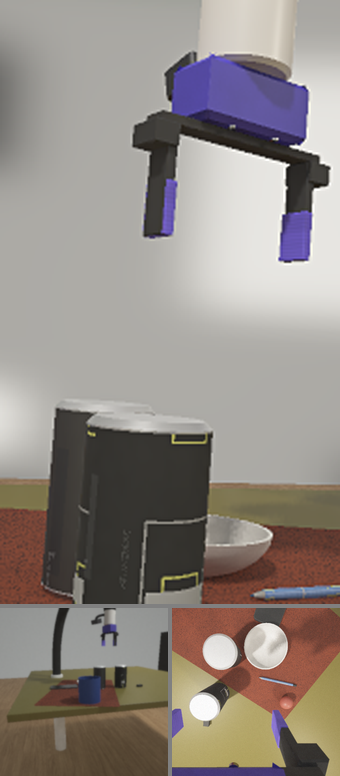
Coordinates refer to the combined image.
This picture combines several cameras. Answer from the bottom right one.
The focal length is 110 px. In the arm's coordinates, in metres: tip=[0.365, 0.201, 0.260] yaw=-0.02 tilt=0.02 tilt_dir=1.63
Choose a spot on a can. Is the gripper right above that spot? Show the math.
Can: pixel (209, 702)
Spot straight below the gripper: (241, 683)
Error right in the picture ~ -0.059 m
Error up in the picture ~ -0.018 m
Picture right, in the arm's axes = (cos(yaw), sin(yaw)) = (cos(-0.02), sin(-0.02)) = (1.000, -0.020)
Picture up, in the arm's axes = (-sin(yaw), cos(yaw)) = (0.020, 1.000)
Move = error right * picture right + error up * picture up = -0.059 * (1.000, -0.020) + (-0.018) * (0.020, 1.000) = (-0.059, -0.017) m
Target = tip + move = (0.365, 0.201) + (-0.059, -0.017) = (0.306, 0.184) m
Length of the move = sqrt((-0.059)**2 + (-0.017)**2) = 0.061 m
Lined up (within 0.02 m)? 0.061 >= 0.02, so no
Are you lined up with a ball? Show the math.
Ball: pixel (286, 702)
Spot straight below the gripper: (241, 683)
Error right in the picture ~ 0.132 m
Error up in the picture ~ -0.048 m
Picture right, in the arm's axes = (cos(yaw), sin(yaw)) = (cos(-0.02), sin(-0.02)) = (1.000, -0.020)
Picture up, in the arm's axes = (-sin(yaw), cos(yaw)) = (0.020, 1.000)
Move = error right * picture right + error up * picture up = 0.132 * (1.000, -0.020) + (-0.048) * (0.020, 1.000) = (0.131, -0.051) m
Target = tip + move = (0.365, 0.201) + (0.131, -0.051) = (0.496, 0.150) m
Length of the move = sqrt(0.131**2 + (-0.051)**2) = 0.141 m
Lined up (within 0.02 m)? 0.141 >= 0.02, so no
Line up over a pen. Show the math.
Pen: pixel (278, 681)
Spot straight below the gripper: (241, 683)
Error right in the picture ~ 0.113 m
Error up in the picture ~ 0.008 m
Picture right, in the arm's axes = (cos(yaw), sin(yaw)) = (cos(-0.02), sin(-0.02)) = (1.000, -0.020)
Picture up, in the arm's axes = (-sin(yaw), cos(yaw)) = (0.020, 1.000)
Move = error right * picture right + error up * picture up = 0.113 * (1.000, -0.020) + 0.008 * (0.020, 1.000) = (0.113, 0.006) m
Target = tip + move = (0.365, 0.201) + (0.113, 0.006) = (0.478, 0.207) m
Length of the move = sqrt(0.113**2 + 0.006**2) = 0.113 m
Lined up before moving (within 0.02 m)? 0.113 >= 0.02, so no
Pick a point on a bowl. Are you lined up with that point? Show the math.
Bowl: pixel (265, 646)
Spot straight below the gripper: (241, 683)
Error right in the picture ~ 0.069 m
Error up in the picture ~ 0.110 m
Picture right, in the arm's axes = (cos(yaw), sin(yaw)) = (cos(-0.02), sin(-0.02)) = (1.000, -0.020)
Picture up, in the arm's axes = (-sin(yaw), cos(yaw)) = (0.020, 1.000)
Move = error right * picture right + error up * picture up = 0.069 * (1.000, -0.020) + 0.110 * (0.020, 1.000) = (0.071, 0.109) m
Target = tip + move = (0.365, 0.201) + (0.071, 0.109) = (0.436, 0.310) m
Length of the move = sqrt(0.071**2 + 0.109**2) = 0.130 m
Lined up (within 0.02 m)? 0.130 >= 0.02, so no
